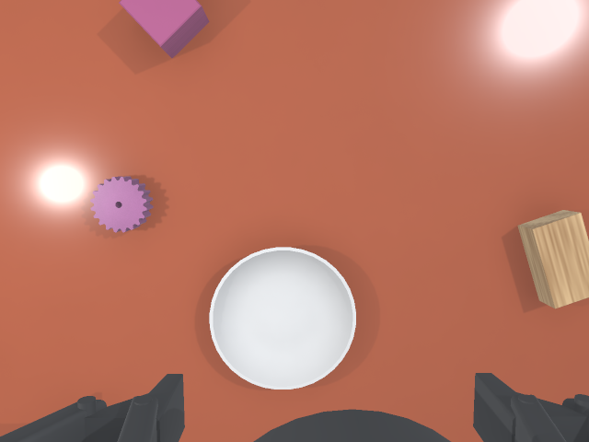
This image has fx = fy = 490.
distance from the gear @ (121, 203) to the cube @ (168, 21) is roughly 15.7cm
In this photo, of the bowl @ (282, 318) and the cube @ (168, 21), the more distant one is the bowl.
A string stretched from the block @ (558, 257) to the bowl @ (282, 318) would measure 25.6cm.
The straight-line distance between the spot at pixel (387, 83) and the spot at pixel (45, 303) is 37.7cm.
In this image, the depth of the block @ (558, 257) is roughly 44.2cm.
